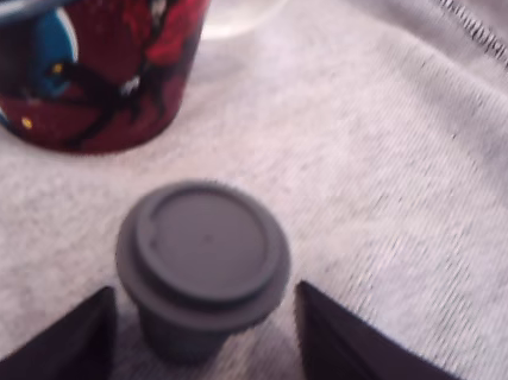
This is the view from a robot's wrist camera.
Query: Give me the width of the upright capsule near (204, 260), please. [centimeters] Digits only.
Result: 3.3
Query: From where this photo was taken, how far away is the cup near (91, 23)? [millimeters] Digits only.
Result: 132
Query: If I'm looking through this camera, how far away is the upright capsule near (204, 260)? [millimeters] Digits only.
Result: 102
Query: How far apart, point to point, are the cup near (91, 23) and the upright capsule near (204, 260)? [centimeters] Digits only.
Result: 6.7
